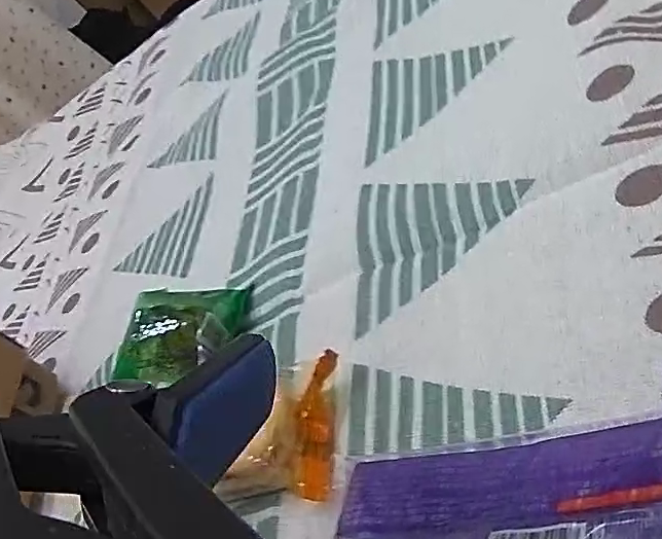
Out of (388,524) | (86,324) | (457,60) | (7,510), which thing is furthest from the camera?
(86,324)

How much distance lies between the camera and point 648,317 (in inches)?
7.42

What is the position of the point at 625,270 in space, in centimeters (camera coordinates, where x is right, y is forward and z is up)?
(8.1, 20.2, -0.1)

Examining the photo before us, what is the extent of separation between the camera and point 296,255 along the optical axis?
0.311 metres

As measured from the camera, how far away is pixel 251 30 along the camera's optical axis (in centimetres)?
50.0

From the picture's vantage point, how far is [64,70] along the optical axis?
0.984 metres

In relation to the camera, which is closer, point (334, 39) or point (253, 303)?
point (253, 303)

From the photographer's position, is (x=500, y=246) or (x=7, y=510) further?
(x=500, y=246)

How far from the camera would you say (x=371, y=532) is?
178 mm

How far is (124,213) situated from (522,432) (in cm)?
32.1

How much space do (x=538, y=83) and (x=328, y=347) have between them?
12.1cm

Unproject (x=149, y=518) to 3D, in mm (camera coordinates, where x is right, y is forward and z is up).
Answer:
(-18, 70, -24)

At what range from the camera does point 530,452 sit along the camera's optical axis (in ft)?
0.544

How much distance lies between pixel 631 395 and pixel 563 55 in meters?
0.140

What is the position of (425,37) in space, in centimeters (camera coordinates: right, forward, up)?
(4.2, 33.7, 10.5)

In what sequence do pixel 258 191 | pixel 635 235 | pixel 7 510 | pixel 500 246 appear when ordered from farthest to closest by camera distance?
pixel 258 191 → pixel 500 246 → pixel 635 235 → pixel 7 510

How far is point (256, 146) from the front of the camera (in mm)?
395

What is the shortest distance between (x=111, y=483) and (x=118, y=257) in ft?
1.210

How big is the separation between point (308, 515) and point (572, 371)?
0.297 ft

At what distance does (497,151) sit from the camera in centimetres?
26.3

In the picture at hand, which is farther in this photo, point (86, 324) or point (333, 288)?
point (86, 324)

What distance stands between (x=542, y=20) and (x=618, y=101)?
68mm

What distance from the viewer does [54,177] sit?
0.627 metres
